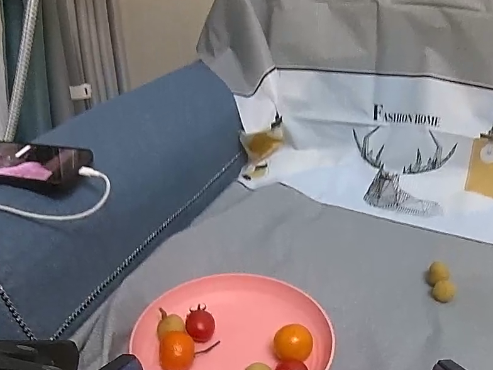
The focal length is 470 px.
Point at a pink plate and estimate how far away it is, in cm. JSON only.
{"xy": [248, 306], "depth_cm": 50.7}
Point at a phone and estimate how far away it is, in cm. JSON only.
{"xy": [45, 169], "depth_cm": 43.4}
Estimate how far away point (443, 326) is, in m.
0.495
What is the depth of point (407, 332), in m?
0.488
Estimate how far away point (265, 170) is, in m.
0.780
